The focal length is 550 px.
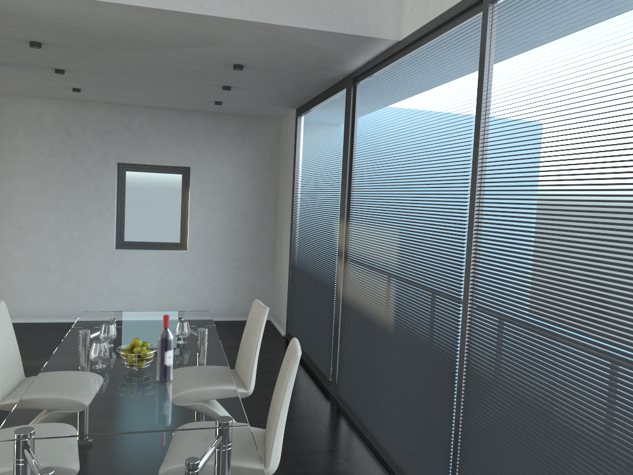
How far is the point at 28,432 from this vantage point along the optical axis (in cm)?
205

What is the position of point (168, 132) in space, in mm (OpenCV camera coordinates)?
(-1868, -1322, 6916)

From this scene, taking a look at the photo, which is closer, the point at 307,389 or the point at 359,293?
the point at 359,293

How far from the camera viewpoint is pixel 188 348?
3.27 m

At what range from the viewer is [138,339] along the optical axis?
282 cm

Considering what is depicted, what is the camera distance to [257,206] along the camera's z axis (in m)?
7.28

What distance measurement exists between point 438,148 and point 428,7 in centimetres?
84

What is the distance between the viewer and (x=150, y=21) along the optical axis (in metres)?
3.37

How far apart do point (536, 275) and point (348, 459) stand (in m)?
2.00

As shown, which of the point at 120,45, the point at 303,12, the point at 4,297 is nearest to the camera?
the point at 303,12

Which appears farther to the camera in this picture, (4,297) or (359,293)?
(4,297)

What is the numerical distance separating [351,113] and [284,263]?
9.12 feet

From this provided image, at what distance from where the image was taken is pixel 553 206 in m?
2.07

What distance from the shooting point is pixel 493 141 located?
247cm

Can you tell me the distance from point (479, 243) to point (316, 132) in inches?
129

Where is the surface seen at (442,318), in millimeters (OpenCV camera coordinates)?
(661, 422, 2866)

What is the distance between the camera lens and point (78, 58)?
4.43 m

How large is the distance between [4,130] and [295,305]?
3993mm

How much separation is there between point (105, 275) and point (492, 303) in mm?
5598

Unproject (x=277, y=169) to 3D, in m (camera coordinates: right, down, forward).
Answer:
(-0.52, -0.91, 7.31)

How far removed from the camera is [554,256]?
2061mm

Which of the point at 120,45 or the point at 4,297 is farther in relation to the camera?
the point at 4,297

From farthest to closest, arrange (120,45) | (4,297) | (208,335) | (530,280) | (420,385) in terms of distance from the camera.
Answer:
(4,297) → (120,45) → (208,335) → (420,385) → (530,280)
